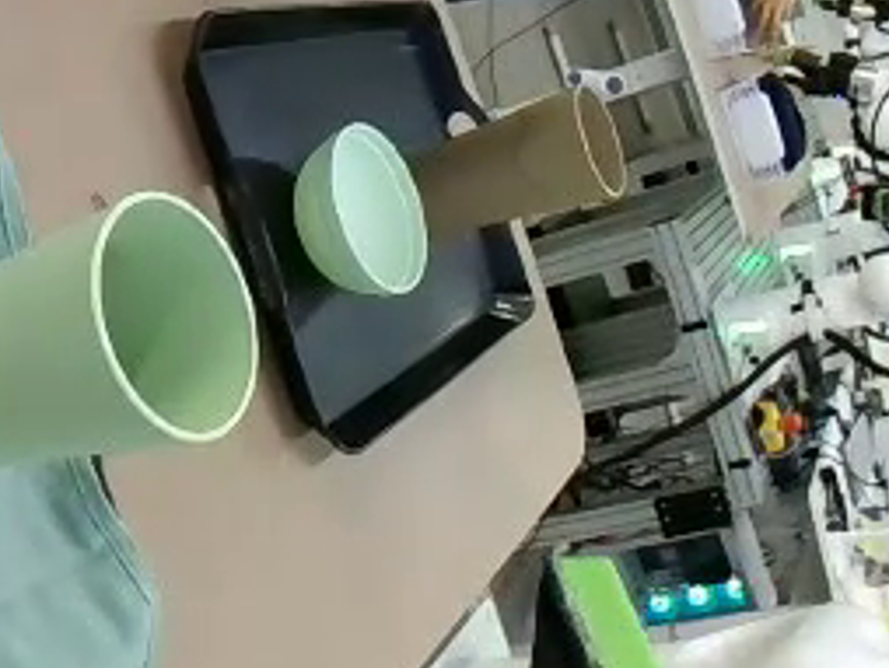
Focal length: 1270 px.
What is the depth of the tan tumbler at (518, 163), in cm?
91.9
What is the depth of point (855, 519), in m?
2.518
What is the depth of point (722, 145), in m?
2.462
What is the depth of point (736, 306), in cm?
259.8
